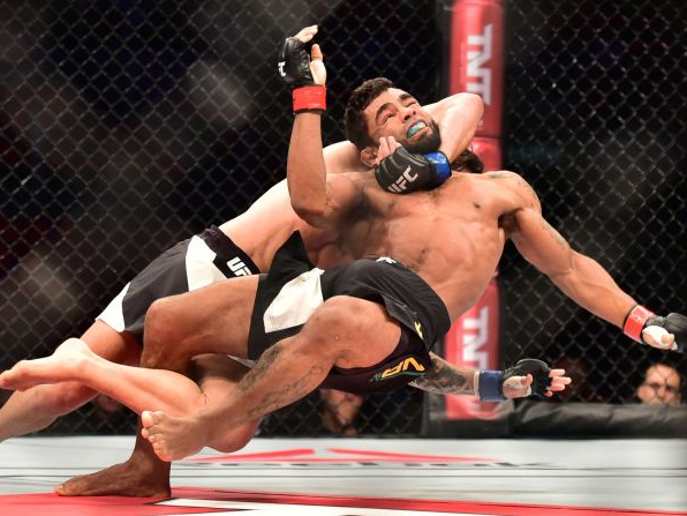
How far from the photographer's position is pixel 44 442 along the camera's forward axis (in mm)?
6594

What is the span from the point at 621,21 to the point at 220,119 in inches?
67.0

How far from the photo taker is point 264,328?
384 centimetres

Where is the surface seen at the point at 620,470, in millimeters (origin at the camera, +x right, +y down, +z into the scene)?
(724, 554, 5385)

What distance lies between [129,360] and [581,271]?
39.0 inches

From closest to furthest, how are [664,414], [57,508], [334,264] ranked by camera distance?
[57,508]
[334,264]
[664,414]

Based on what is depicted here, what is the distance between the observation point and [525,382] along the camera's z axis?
4267 millimetres

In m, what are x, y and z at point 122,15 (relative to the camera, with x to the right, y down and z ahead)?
(-0.80, -0.88, 7.43)

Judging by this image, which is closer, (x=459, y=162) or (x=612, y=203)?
(x=459, y=162)

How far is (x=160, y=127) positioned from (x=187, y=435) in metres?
4.10

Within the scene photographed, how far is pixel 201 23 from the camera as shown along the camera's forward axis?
7.55 meters

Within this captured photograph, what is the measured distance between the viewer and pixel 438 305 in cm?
383

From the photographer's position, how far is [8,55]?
285 inches

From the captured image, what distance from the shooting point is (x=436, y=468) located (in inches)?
217

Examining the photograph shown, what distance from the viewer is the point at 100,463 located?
554 centimetres

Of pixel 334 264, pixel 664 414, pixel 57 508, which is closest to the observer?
pixel 57 508

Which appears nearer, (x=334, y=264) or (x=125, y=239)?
(x=334, y=264)

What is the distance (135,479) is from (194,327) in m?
0.31

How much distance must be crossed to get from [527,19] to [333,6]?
2.40 feet

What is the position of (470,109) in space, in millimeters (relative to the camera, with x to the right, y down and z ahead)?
(291, -339, 4699)

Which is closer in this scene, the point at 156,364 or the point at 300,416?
the point at 156,364

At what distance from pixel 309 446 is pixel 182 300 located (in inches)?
113

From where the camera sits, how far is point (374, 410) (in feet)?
24.8
